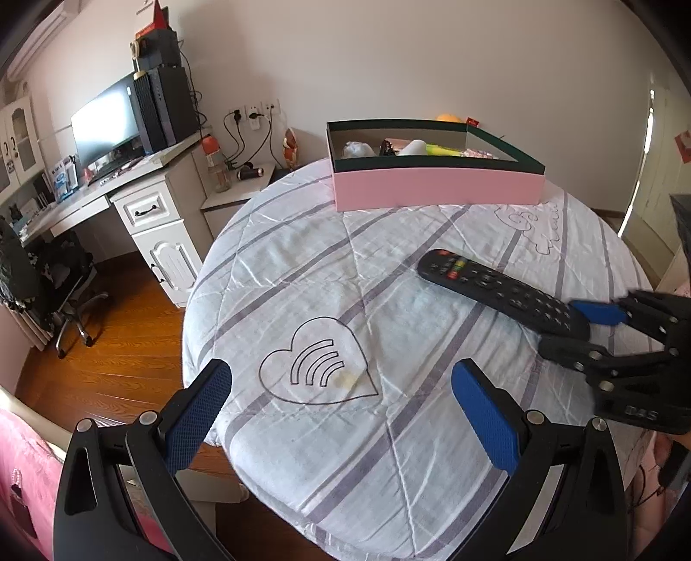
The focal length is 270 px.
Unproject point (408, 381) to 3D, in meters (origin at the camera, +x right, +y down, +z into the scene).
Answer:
(0.039, 0.054, 0.138)

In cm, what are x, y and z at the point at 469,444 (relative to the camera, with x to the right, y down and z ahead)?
(6.7, 8.2, 10.6)

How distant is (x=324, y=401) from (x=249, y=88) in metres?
1.38

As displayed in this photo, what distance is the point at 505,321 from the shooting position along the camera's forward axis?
0.525 feet

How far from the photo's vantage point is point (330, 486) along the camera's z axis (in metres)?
0.10

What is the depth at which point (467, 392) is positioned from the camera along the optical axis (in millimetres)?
90

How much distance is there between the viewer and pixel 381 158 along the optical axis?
0.25 meters

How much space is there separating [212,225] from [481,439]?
47.76 inches

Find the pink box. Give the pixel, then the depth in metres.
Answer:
[436,188], 0.268 metres

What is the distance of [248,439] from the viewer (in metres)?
0.12

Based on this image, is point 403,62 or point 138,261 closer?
point 403,62

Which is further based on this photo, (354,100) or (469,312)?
(354,100)

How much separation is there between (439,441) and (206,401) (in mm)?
109

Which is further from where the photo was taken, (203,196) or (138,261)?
(138,261)

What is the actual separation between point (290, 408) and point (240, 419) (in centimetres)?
3.1

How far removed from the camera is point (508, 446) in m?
0.06

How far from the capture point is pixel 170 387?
880mm

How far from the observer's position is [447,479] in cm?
9.6
